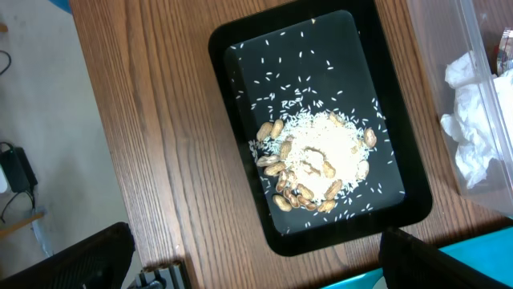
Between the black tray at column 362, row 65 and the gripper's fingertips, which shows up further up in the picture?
The black tray at column 362, row 65

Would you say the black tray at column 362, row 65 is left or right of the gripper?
Right

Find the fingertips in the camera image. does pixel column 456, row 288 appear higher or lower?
Lower

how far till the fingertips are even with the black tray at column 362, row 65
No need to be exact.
10 in

